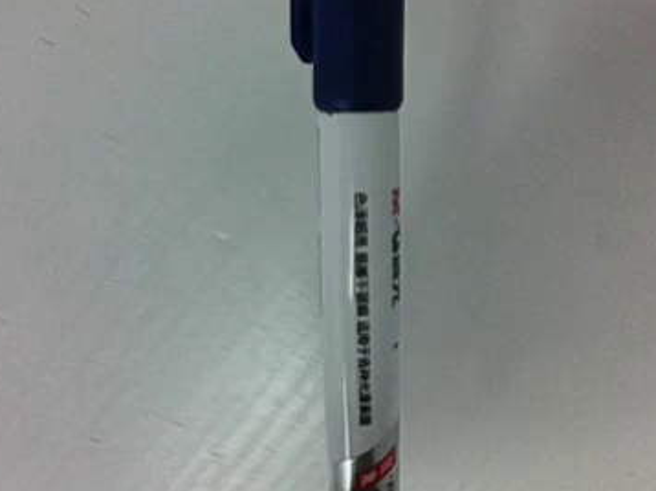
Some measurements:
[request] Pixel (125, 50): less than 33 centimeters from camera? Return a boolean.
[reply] true
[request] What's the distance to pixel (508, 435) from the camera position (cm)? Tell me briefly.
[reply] Pixel (508, 435) sits about 15.7 centimeters away.
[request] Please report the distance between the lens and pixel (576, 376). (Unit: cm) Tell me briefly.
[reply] 15.3 centimeters, roughly.
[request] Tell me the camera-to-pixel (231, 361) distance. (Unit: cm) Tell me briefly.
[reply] I'd estimate 16.6 centimeters.
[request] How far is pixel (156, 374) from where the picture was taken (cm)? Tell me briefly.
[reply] Depth: 17.0 centimeters.
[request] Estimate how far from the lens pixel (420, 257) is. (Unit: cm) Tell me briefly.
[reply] Depth: 15.6 centimeters.
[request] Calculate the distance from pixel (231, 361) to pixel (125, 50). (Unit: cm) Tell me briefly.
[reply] It's about 8.9 centimeters.
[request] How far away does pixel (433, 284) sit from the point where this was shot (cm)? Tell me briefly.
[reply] About 15.6 centimeters.
